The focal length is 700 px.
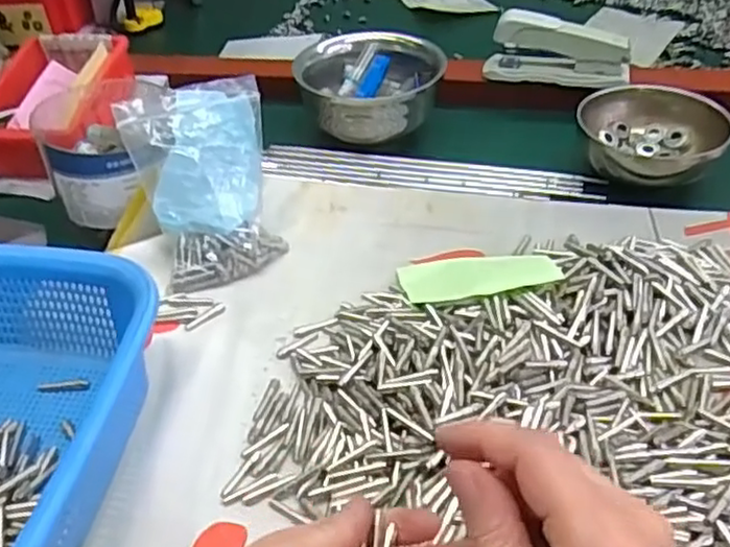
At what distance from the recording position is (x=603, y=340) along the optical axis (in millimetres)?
411

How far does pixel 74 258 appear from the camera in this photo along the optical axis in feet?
1.289

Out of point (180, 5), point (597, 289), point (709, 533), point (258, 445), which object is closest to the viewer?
point (709, 533)

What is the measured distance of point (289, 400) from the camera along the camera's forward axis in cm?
39.6

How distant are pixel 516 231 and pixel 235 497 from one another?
27.1 cm

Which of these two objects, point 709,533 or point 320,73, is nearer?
point 709,533

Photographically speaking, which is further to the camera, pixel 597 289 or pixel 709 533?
pixel 597 289

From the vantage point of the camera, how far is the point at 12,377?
0.422 meters

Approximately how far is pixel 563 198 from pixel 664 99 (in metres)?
0.109

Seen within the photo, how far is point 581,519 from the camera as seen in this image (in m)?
0.207

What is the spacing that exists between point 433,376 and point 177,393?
0.486 ft

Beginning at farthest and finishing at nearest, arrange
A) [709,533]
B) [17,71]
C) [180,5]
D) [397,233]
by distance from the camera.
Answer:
[180,5] > [17,71] > [397,233] > [709,533]

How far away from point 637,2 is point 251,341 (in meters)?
0.627

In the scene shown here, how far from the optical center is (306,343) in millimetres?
429

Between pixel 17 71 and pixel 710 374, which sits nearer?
pixel 710 374

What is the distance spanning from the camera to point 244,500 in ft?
1.152

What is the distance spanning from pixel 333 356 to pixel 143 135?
18.4 centimetres

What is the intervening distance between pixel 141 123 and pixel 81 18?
439 millimetres

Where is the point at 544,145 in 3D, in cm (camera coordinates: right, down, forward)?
(14.3, -10.2, 56.6)

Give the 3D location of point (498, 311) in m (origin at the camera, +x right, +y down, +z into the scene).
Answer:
(0.078, 0.022, 0.415)

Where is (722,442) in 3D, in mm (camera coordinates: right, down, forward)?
(177, 84, 354)

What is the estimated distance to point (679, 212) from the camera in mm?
499

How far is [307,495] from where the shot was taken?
347mm
